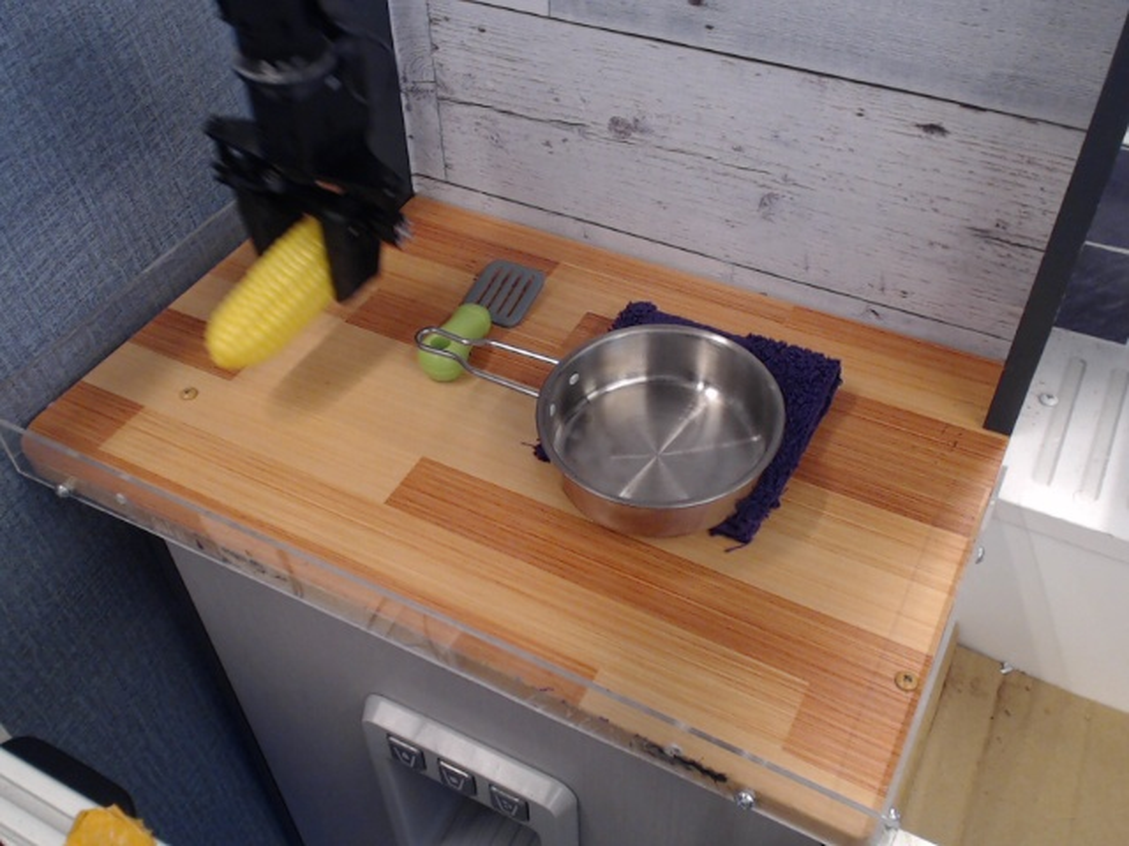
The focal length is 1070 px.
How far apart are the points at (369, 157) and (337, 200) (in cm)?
2.4
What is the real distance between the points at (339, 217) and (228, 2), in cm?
9.3
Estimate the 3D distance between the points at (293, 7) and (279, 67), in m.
0.027
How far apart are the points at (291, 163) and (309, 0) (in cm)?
6.8
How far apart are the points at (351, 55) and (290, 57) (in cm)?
3.5
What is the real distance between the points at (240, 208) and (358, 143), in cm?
6.4
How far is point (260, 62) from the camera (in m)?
0.422
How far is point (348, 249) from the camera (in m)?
0.467
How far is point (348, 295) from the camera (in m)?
0.490
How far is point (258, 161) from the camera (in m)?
0.478
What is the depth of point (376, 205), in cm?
47.1
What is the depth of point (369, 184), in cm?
44.8
